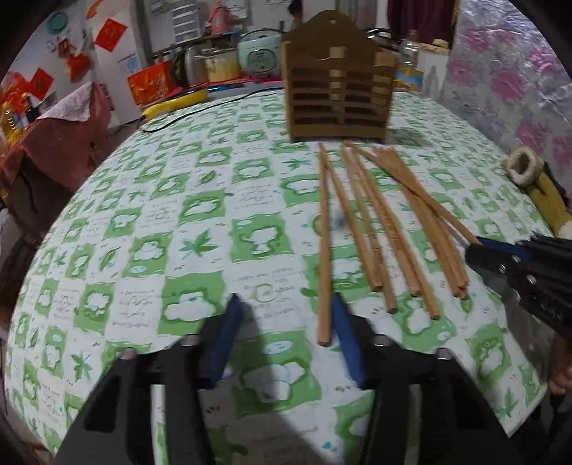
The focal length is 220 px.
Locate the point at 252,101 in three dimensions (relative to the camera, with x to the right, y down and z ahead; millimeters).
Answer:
(-80, -332, 433)

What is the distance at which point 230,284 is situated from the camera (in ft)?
0.443

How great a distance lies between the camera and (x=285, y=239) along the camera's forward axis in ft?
0.522

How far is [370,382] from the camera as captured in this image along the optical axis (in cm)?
6.0

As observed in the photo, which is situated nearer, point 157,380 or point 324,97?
point 157,380

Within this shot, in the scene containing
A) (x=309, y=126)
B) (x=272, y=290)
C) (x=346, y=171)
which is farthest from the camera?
(x=309, y=126)

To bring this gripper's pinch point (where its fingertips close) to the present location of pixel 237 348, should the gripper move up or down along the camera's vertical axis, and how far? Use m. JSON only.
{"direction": "down", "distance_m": 0.022}

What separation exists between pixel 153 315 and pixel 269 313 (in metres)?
0.076

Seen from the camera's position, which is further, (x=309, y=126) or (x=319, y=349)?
(x=309, y=126)

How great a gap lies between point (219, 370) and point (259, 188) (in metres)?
0.164

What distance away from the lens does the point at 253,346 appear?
0.109 meters

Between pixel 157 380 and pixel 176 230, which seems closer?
pixel 157 380

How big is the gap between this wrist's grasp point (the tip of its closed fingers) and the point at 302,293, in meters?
0.011

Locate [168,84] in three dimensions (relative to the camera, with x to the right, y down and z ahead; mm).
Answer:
(-981, -1317, 1267)

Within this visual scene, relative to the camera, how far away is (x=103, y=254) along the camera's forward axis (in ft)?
0.497

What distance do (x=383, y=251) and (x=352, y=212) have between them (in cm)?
4.3

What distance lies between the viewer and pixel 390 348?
71mm

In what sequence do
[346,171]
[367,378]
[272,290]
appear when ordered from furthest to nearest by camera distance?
1. [346,171]
2. [272,290]
3. [367,378]

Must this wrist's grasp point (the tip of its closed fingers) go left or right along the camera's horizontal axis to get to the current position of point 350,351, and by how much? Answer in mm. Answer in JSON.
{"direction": "right", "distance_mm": 26}

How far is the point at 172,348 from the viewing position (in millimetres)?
69

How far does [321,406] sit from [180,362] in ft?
0.233

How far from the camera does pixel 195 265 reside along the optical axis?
0.145m

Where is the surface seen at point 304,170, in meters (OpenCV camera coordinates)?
(0.018, -0.076, 0.219)

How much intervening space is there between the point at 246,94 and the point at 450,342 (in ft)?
2.041

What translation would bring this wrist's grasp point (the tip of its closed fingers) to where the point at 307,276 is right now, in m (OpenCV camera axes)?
(0.013, -0.014, 0.008)

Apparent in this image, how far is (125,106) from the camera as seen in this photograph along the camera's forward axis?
5.167ft

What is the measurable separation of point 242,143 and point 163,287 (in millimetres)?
216
